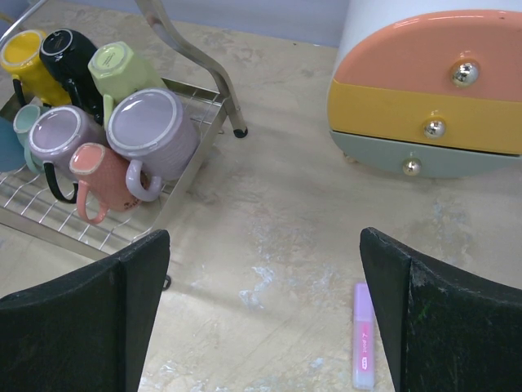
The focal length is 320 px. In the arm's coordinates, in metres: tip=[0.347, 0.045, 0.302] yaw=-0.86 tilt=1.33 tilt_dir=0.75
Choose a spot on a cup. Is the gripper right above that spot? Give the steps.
Cup: at (66, 126)
Where the gripper would land: (299, 306)
Gap right in the image: about -0.283 m
Gap up in the image: about 0.209 m
Image right, in the arm's axes = (cos(yaw), sin(yaw)) = (cos(-0.86), sin(-0.86)) = (0.652, -0.758)
Image up, in the arm's axes = (-sin(yaw), cos(yaw)) = (0.758, 0.652)
Move = gap right * image right + gap up * image up = -0.283 * (0.652, -0.758) + 0.209 * (0.758, 0.652) = (-0.026, 0.351) m
Goal = tip + move = (0.347, 0.045) + (-0.026, 0.351) = (0.321, 0.396) m
Length of the move = sqrt((-0.026)^2 + 0.351^2) = 0.352 m
Lined up (within 0.02 m)? 0.352 >= 0.02, so no
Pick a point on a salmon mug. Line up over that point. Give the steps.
Salmon mug: at (99, 167)
Where the gripper would land: (299, 306)
Gap right in the image: about -0.220 m
Gap up in the image: about 0.143 m
Image right, in the arm's axes = (cos(yaw), sin(yaw)) = (cos(-0.86), sin(-0.86)) = (0.652, -0.758)
Image up, in the arm's axes = (-sin(yaw), cos(yaw)) = (0.758, 0.652)
Move = gap right * image right + gap up * image up = -0.220 * (0.652, -0.758) + 0.143 * (0.758, 0.652) = (-0.035, 0.260) m
Goal = tip + move = (0.347, 0.045) + (-0.035, 0.260) = (0.312, 0.305) m
Length of the move = sqrt((-0.035)^2 + 0.260^2) = 0.262 m
Already lined up (within 0.02 m)? 0.262 >= 0.02, so no
